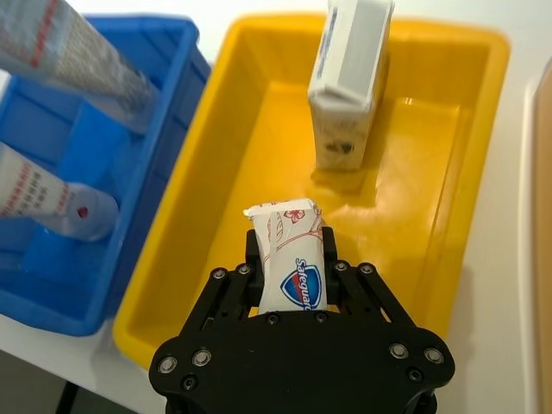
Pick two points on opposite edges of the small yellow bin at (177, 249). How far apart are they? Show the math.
Actual size ≈ 18.0 cm
Edges: (175, 168), (467, 232)
Size in the image = √((467 − 175)² + (232 − 168)²) = 299 px
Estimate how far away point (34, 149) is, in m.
0.35
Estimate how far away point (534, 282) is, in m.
0.22
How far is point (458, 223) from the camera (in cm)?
17.4
